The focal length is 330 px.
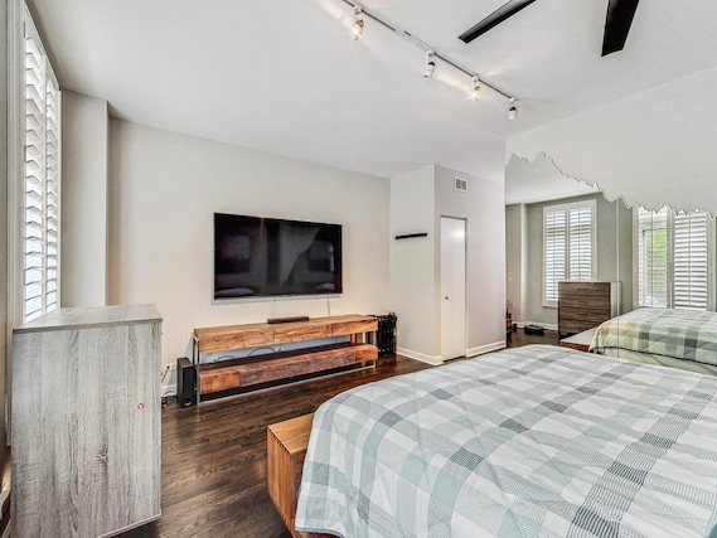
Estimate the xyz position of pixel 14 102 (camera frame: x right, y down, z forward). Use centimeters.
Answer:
(-147, -71, 136)

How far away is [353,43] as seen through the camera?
2.05 meters

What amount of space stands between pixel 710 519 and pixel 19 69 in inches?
109

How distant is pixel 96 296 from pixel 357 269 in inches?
117

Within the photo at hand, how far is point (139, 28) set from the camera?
1903 mm

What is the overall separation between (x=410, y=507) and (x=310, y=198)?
373 cm

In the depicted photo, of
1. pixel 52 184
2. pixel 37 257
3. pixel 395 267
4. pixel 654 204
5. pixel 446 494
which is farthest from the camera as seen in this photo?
pixel 395 267

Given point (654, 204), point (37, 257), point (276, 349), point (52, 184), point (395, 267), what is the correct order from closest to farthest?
point (37, 257), point (52, 184), point (654, 204), point (276, 349), point (395, 267)

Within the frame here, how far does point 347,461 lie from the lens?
1.22m

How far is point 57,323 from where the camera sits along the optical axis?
4.35ft

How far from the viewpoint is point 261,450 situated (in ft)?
7.57

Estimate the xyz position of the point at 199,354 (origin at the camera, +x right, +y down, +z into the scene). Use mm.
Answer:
(-1551, 835, 3150)

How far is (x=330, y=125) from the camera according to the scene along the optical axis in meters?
3.20

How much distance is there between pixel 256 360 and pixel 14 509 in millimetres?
2319

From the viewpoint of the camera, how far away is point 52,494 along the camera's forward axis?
4.07ft

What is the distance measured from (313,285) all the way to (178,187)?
6.03 feet

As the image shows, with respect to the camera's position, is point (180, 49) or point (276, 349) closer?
point (180, 49)

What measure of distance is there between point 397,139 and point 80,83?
9.11 ft

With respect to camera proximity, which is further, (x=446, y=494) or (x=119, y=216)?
(x=119, y=216)

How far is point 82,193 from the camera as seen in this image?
2.58 meters

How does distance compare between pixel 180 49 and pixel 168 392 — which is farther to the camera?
pixel 168 392

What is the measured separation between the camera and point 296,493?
1477 millimetres

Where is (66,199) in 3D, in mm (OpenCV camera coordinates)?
(-2301, -544, 2515)
